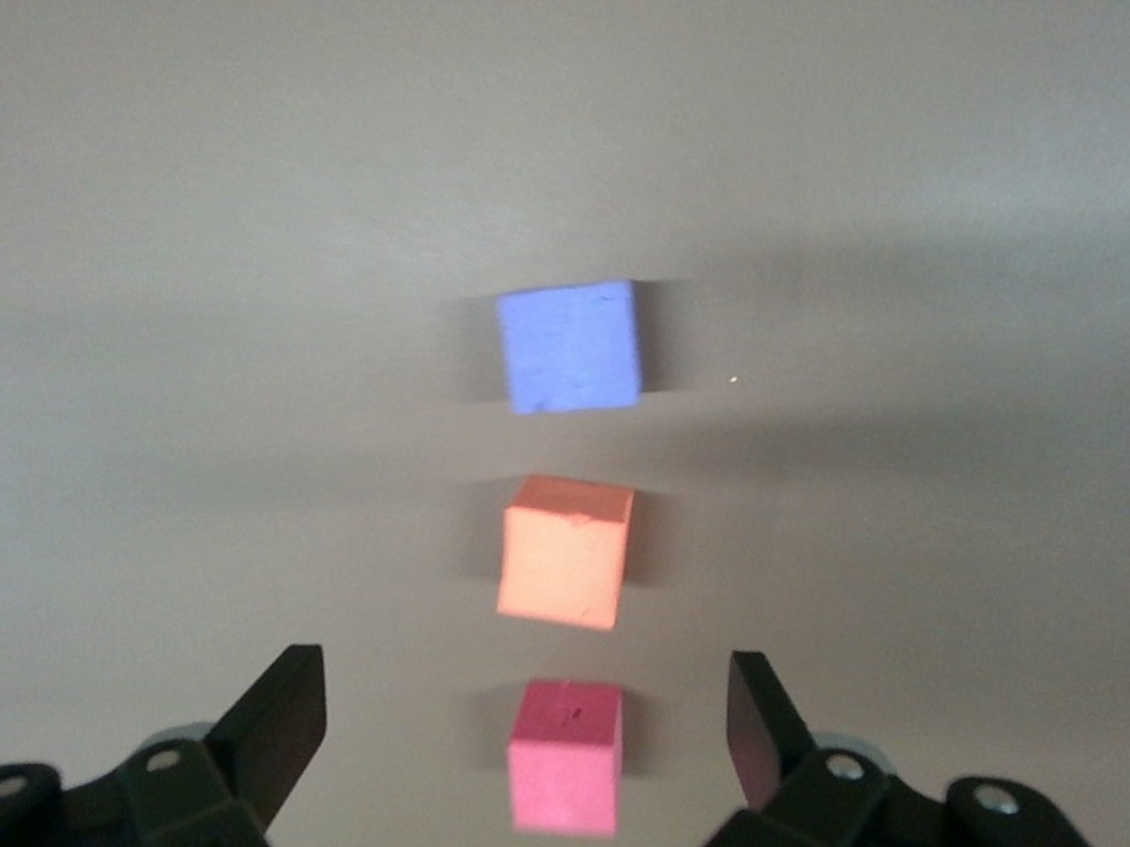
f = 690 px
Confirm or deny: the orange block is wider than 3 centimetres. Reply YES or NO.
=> YES
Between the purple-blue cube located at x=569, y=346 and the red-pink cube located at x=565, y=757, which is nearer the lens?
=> The purple-blue cube
